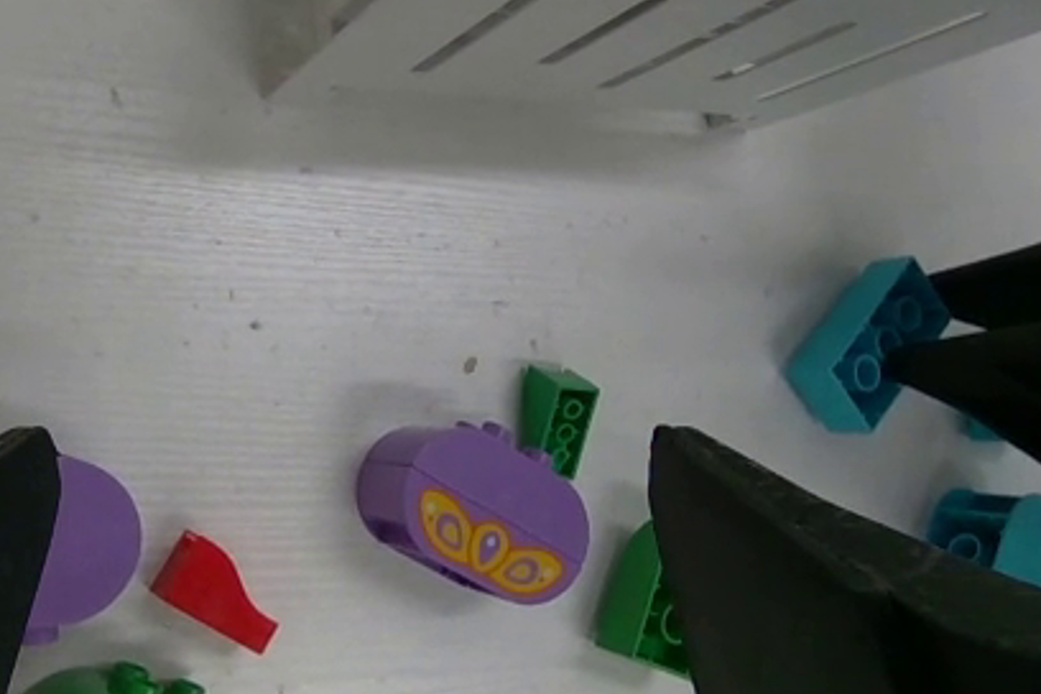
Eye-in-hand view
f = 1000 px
<question>Which direction in the image, down or up, should the green brick at (x=636, y=626) be moved toward the small green lego at (x=557, y=401)?</question>
<answer>Up</answer>
<question>Along the horizontal axis of the image, is the purple rounded lego at (x=475, y=506) left or right of the green brick at (x=636, y=626)?</question>
<answer>Left</answer>
<question>Suppose the fingers open to 2 cm. Is the purple rounded lego at (x=475, y=506) narrow enough to slip between them?</question>
<answer>No</answer>
<question>Measured from the camera's view, what's the offset of the small green lego at (x=557, y=401) from the purple rounded lego at (x=475, y=506) in left/right, up/down and forward/back?</question>
<answer>2.8 cm right, 2.7 cm up, 3.1 cm forward</answer>
